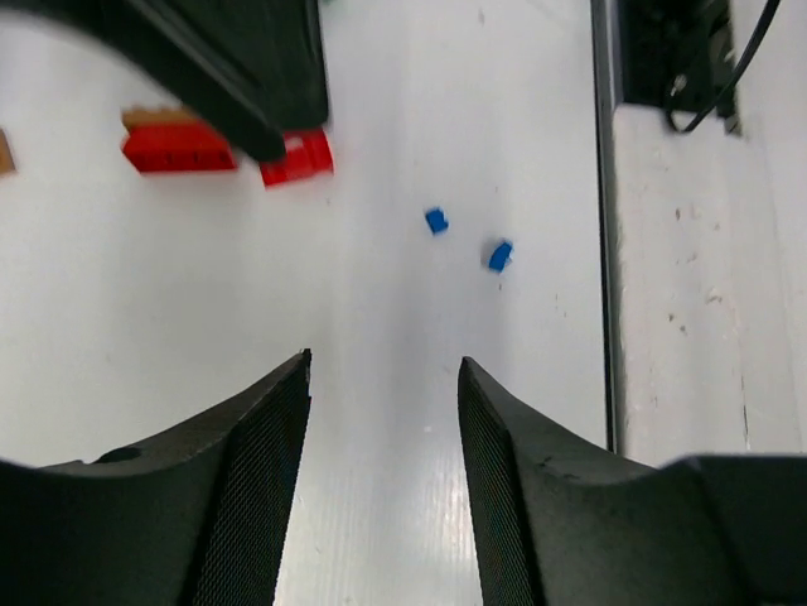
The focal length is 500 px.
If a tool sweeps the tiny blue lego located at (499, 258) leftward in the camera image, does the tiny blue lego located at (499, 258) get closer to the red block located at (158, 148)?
yes
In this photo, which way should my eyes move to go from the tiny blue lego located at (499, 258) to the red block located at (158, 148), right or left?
left
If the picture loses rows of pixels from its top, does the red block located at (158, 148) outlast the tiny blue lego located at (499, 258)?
no
